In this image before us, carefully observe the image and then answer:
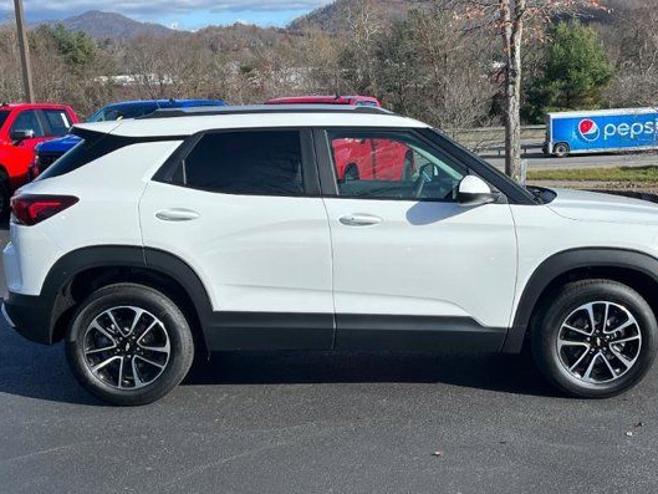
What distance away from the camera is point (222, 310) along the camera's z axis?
4.85 m

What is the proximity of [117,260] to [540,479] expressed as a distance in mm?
2680

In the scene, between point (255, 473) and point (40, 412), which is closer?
point (255, 473)

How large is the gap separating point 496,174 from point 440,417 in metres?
1.50

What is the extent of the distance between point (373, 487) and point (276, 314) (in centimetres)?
131

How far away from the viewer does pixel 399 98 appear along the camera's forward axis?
29.3 m

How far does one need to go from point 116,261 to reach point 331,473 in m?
1.81

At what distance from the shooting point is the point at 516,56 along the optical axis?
43.0 feet

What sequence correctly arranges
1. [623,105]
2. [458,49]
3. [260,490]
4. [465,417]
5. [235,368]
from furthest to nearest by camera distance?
[623,105] > [458,49] > [235,368] > [465,417] > [260,490]

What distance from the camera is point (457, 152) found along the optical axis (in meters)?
4.92

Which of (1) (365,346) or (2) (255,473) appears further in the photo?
(1) (365,346)

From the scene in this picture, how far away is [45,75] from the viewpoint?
33524 mm

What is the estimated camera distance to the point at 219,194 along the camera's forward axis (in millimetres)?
4841

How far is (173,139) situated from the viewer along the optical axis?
495 cm

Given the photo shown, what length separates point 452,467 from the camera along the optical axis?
411 centimetres

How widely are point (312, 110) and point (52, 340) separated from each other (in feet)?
7.14

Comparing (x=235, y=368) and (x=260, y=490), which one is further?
(x=235, y=368)

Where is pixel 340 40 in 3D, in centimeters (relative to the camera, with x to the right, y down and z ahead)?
(49, -902, 3536)

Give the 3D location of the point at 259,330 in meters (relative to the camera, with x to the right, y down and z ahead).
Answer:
(-0.42, 0.50, 4.86)

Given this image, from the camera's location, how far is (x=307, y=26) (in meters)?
40.2

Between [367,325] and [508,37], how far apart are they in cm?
915

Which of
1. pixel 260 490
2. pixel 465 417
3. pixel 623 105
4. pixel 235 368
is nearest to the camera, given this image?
pixel 260 490

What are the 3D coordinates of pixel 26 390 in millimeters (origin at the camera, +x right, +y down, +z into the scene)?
(-2001, 948, 5393)
